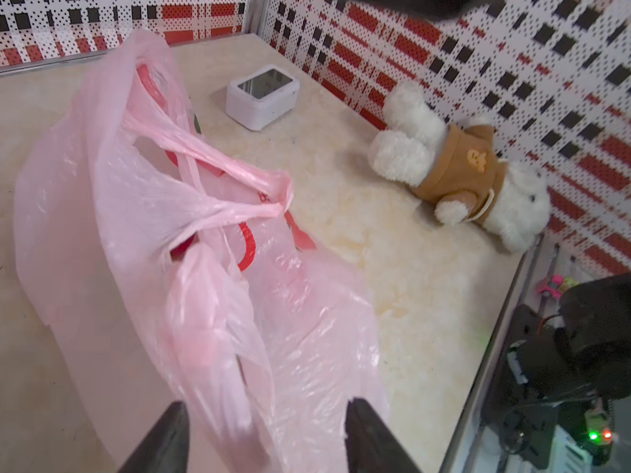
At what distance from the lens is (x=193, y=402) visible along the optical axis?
105 millimetres

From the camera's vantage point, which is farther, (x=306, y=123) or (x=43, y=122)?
(x=306, y=123)

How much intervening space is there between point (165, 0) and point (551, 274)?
81.6cm

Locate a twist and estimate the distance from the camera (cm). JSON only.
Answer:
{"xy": [276, 193], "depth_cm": 22.6}

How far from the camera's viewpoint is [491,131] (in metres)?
0.593

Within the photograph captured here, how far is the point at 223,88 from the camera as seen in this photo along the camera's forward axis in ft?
1.879

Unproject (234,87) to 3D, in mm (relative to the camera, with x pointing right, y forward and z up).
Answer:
(-132, 496, 224)

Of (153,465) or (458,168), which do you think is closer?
(153,465)

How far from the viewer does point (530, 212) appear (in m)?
0.555

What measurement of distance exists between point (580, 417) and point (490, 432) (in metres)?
0.106

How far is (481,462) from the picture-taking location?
0.349 meters

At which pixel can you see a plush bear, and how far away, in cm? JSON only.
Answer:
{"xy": [460, 178], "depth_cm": 53.9}

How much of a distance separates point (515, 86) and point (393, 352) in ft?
1.514

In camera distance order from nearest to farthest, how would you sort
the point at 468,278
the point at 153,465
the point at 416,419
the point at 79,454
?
the point at 153,465 < the point at 79,454 < the point at 416,419 < the point at 468,278

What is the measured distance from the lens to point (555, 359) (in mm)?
374

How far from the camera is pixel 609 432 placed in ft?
1.301

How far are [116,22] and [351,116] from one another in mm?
468

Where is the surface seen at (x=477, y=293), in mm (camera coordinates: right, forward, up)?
(224, 496, -76)

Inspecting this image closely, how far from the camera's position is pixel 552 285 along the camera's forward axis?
1.781 ft
